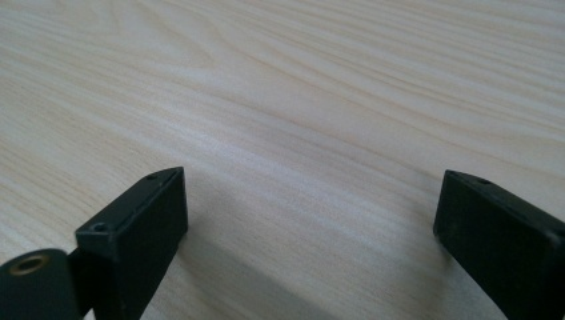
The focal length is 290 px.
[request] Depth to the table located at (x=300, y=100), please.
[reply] The table located at (x=300, y=100) sits about 128 millimetres away.
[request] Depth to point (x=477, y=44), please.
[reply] Point (x=477, y=44) sits about 144 millimetres away.
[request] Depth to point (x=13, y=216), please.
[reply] Point (x=13, y=216) sits about 102 millimetres away.
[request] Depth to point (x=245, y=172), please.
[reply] Point (x=245, y=172) sits about 111 millimetres away.
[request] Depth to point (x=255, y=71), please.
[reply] Point (x=255, y=71) sits about 136 millimetres away.
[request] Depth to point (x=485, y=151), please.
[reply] Point (x=485, y=151) sits about 115 millimetres away.
